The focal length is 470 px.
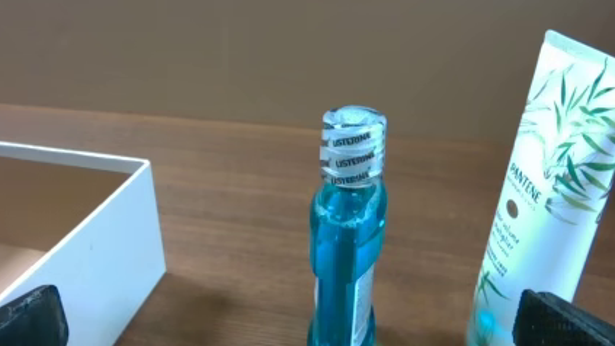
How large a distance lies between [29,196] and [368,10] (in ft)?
1.310

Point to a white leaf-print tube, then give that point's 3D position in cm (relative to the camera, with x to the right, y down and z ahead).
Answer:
(557, 205), at (11.3, 1.4, 21.4)

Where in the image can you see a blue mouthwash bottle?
(343, 259)

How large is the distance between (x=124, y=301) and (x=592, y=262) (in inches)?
14.61

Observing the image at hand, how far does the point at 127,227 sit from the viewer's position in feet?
1.033

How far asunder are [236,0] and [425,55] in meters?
0.240

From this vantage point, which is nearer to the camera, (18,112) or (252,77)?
(252,77)

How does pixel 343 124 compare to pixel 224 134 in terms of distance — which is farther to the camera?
pixel 224 134

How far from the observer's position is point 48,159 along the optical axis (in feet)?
1.149

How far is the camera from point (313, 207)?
23.6 centimetres

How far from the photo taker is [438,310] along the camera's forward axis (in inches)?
13.91

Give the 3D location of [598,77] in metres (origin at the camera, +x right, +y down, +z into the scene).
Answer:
(0.119, -0.039, 0.191)

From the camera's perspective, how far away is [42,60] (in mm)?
652

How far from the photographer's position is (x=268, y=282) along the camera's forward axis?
14.83 inches

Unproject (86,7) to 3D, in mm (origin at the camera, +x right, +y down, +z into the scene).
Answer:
(-291, -217, 601)

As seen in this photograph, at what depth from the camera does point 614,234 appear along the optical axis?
435mm

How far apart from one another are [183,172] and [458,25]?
0.356 metres

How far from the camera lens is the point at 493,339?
0.268 metres

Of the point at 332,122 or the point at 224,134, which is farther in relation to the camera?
the point at 224,134
